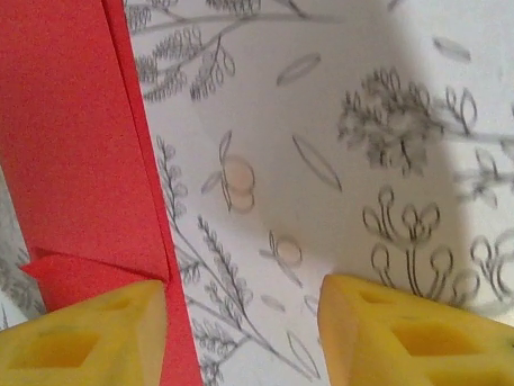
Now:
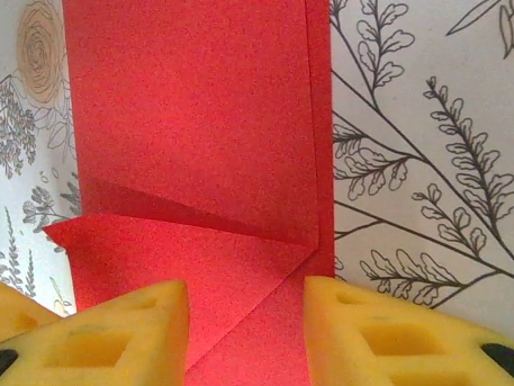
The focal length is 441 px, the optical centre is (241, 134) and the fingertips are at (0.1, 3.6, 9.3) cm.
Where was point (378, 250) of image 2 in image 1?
[195, 318]
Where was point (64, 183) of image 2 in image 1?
[16, 256]
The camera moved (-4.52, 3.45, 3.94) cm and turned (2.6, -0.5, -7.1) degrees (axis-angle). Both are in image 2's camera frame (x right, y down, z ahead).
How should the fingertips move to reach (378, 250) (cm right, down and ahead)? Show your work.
Same point in image 1: (195, 318)
Lens distortion: small
With the camera's turn undone = (195, 318) rotated by (-2.6, 0.5, 7.1) degrees = (174, 335)
Shift in x = 174 - 378 = -204 px
Pixels from centre = 174 - 241 = -67 px
Depth = (focal length * move right - pixels from centre * move ahead) / shift = (441 * (-4.52) - (-67) * 3.94) / (-204) = (-1993.32 - (-263.98)) / (-204) = -1729.34 / (-204) = 8.5 cm
Right of the camera = (x - centre x) * depth / focal length = (378 - 241) * 8.5 / 441 = 2.6 cm
Down from the camera = (y - centre y) * depth / focal length = (250 - 134) * 8.5 / 441 = 2.2 cm
Offset = (right, down, depth) - fingertips = (2.6, 2.2, 8.5) - (0.1, 3.6, 9.3) = (2.5, -1.4, -0.8) cm
If I closed now, would that point be between the fingertips? maybe
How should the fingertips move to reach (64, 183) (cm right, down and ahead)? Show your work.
Same point in image 1: (16, 256)
Lens distortion: small
With the camera's turn undone = (16, 256) rotated by (-2.6, 0.5, 7.1) degrees = (3, 248)
Shift in y = 248 - 183 = 65 px
Pixels from centre = 248 - 134 = 114 px
Depth = (focal length * move down - pixels from centre * move ahead) / shift = (441 * 3.45 - 114 * 3.94) / 65 = (1521.45 - 449.16) / 65 = 1072.29 / 65 = 16.5 cm
Right of the camera = (x - centre x) * depth / focal length = (64 - 241) * 16.5 / 441 = -6.6 cm
Down from the camera = (y - centre y) * depth / focal length = (183 - 134) * 16.5 / 441 = 1.8 cm
Offset = (right, down, depth) - fingertips = (-6.6, 1.8, 16.5) - (0.1, 3.6, 9.3) = (-6.7, -1.8, 7.2) cm
If I closed now, would that point be between the fingertips? no
